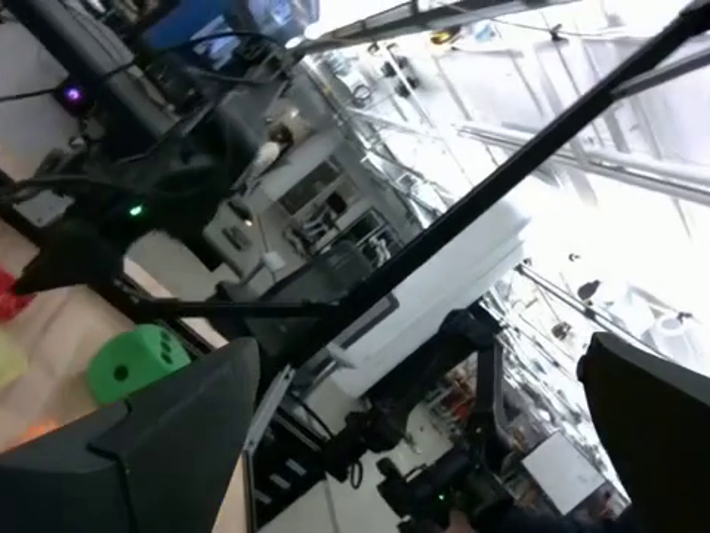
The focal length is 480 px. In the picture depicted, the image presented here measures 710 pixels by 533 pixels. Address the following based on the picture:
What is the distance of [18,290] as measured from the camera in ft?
1.485

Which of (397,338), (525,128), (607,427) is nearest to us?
(607,427)

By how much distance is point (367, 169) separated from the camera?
4.683m

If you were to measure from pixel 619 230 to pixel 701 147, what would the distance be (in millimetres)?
1289

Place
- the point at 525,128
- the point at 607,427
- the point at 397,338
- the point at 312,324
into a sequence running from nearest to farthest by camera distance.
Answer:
the point at 607,427 → the point at 312,324 → the point at 397,338 → the point at 525,128

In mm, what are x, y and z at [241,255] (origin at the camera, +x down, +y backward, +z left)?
(-29, -1253, 291)

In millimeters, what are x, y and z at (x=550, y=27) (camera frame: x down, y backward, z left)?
(-1595, -3141, -1309)

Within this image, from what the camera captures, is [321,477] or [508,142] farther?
[508,142]

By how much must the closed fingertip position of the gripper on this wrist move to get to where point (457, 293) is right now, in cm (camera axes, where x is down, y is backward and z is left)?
(19.0, -355.3, -77.7)

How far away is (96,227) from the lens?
1.345 ft

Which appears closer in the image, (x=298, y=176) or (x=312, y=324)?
(x=312, y=324)

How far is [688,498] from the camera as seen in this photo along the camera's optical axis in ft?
0.233

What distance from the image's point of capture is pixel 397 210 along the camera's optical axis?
188.02 inches

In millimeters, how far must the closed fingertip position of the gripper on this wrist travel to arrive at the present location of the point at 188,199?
358

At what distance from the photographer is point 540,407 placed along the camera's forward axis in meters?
3.970

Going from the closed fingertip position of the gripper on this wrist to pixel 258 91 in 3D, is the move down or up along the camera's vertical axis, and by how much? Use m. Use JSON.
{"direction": "up", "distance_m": 0.199}

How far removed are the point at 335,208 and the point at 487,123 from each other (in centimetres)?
166.5

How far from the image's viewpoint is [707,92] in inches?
96.96

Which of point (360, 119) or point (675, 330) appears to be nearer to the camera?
point (675, 330)

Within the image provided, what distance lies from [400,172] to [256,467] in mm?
4208

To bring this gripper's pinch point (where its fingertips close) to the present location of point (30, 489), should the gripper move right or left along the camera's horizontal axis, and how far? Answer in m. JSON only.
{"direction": "left", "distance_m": 0.047}

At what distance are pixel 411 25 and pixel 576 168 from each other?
5.530 ft

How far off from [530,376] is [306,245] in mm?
2366

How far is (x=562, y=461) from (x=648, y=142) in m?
2.341

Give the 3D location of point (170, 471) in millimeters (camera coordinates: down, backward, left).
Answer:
(31, -72, 27)

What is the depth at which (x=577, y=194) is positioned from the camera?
13.276 ft

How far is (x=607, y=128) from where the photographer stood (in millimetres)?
3336
